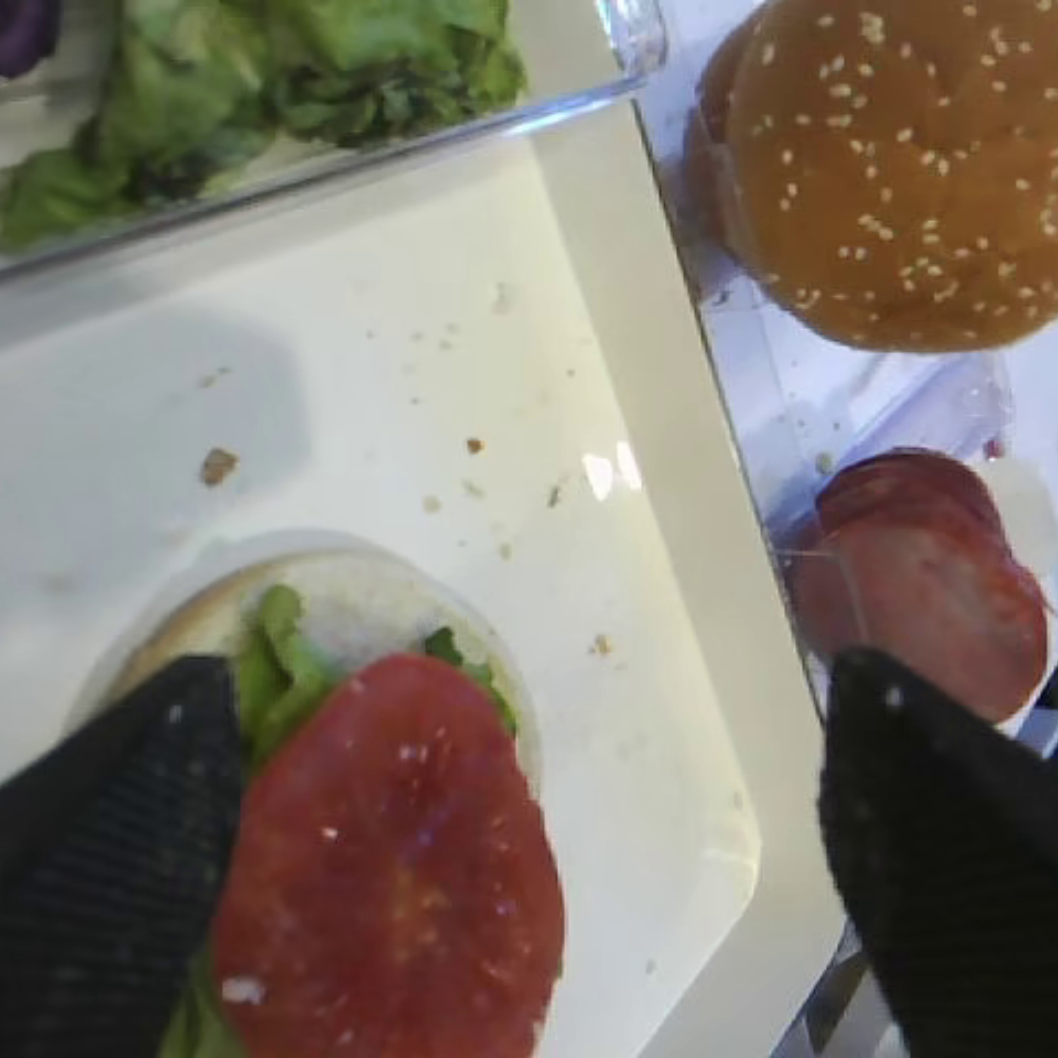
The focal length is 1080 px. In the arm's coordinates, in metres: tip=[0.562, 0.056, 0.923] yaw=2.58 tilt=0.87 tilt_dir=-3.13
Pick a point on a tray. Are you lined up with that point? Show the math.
Tray: pixel (16, 435)
Where the gripper would land if lowered straight down: (168, 666)
Gap right in the image ≈ -0.024 m
Gap up in the image ≈ 0.037 m
Image right, in the arm's axes = (cos(yaw), sin(yaw)) = (cos(2.58), sin(2.58)) = (-0.846, 0.533)
Image up, in the arm's axes = (-sin(yaw), cos(yaw)) = (-0.533, -0.846)
Move = gap right × image right + gap up × image up = -0.024 × (-0.846, 0.533) + 0.037 × (-0.533, -0.846) = (0.001, -0.044) m
New position = tip + move = (0.562, 0.056) + (0.001, -0.044) = (0.563, 0.012) m
Distance to move = √(0.001² + (-0.044)²) = 0.044 m
Lined up (within 0.02 m)? 0.044 ≥ 0.02, so no
